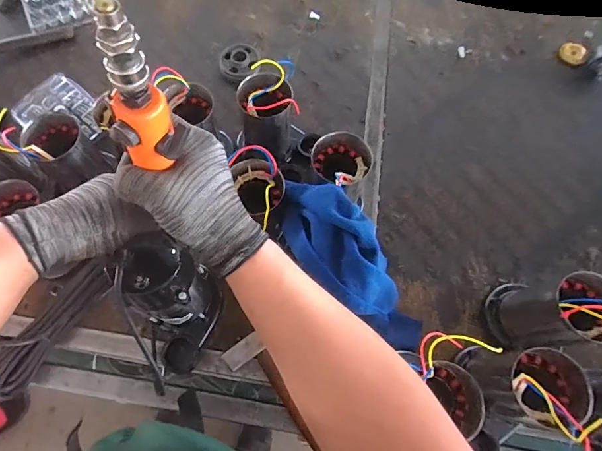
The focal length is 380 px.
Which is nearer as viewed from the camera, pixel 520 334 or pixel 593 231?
pixel 520 334

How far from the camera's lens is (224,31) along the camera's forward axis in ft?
2.954

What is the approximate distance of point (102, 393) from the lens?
591 millimetres

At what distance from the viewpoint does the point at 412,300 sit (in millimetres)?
695

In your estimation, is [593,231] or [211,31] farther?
[211,31]

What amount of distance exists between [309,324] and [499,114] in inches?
29.41

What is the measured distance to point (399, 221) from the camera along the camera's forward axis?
2.420 feet

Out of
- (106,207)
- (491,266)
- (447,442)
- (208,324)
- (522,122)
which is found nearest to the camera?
(447,442)

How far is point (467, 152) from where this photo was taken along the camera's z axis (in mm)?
830

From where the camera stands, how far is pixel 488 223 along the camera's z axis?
77.0cm

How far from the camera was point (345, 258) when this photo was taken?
1.631 ft

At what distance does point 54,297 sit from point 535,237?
860 mm

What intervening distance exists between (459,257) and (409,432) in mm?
491

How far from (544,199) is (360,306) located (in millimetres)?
511

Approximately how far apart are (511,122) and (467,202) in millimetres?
225

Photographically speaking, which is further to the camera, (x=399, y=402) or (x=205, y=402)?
(x=205, y=402)

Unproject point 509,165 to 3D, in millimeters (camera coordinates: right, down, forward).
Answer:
(420, -122, 822)

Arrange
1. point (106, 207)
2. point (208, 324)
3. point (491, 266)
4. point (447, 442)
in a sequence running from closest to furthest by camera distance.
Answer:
1. point (447, 442)
2. point (106, 207)
3. point (208, 324)
4. point (491, 266)

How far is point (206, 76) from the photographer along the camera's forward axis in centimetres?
87.3

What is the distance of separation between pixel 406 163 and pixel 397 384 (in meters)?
0.569

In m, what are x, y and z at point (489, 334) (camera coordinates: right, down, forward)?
(0.309, 0.181, 0.667)

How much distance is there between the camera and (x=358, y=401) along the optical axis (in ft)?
0.919

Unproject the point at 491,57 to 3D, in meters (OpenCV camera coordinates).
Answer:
(0.428, -0.383, 0.913)
